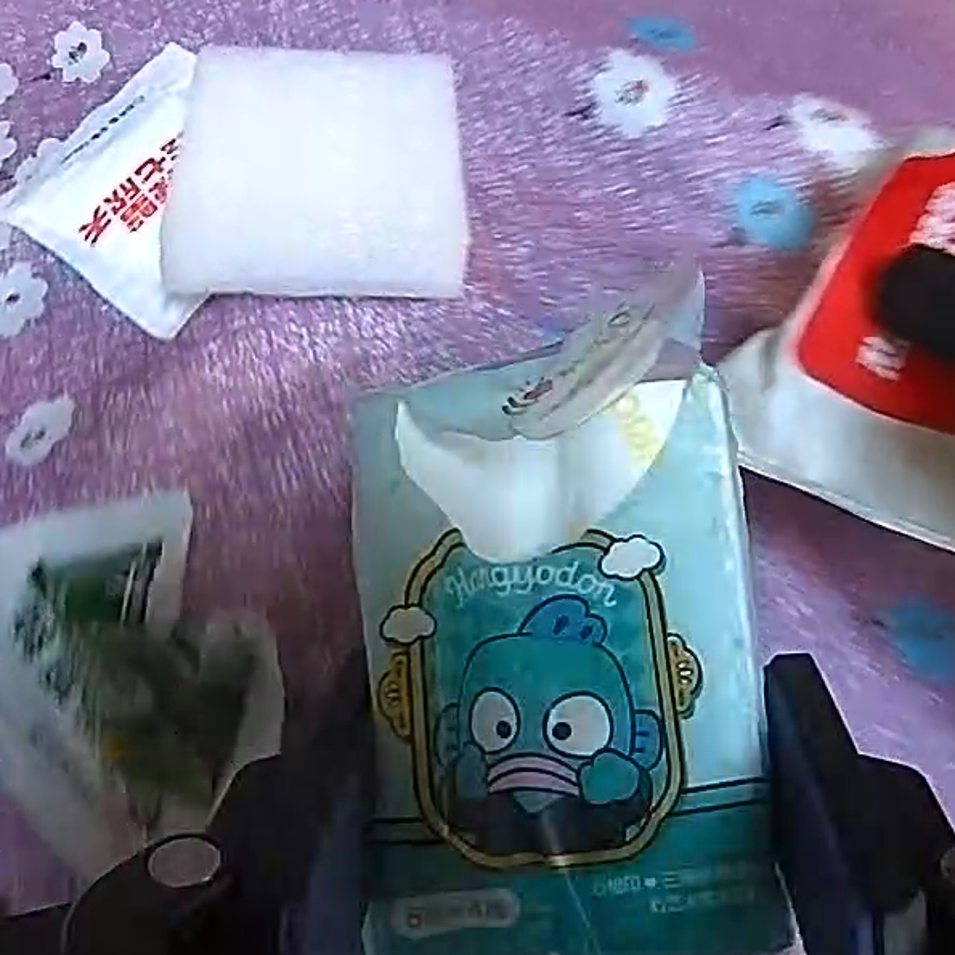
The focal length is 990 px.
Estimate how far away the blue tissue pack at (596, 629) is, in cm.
11.2
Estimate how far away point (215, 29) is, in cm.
25.8
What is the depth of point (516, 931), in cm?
9.8
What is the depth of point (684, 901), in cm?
9.8
